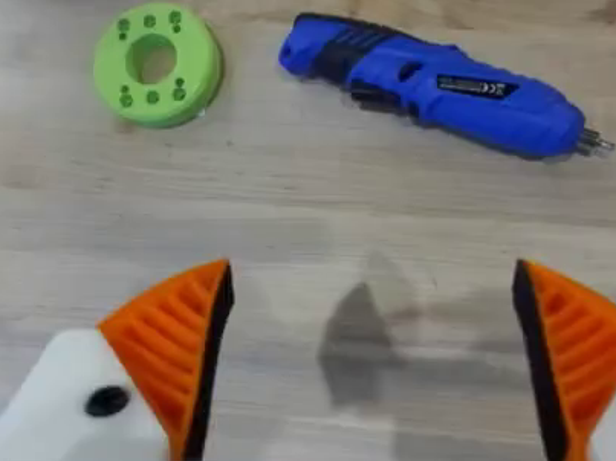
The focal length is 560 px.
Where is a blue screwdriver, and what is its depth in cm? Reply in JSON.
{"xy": [440, 96], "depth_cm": 35.5}
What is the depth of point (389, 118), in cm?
39.6
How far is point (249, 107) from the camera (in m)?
0.41
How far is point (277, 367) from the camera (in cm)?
38.3
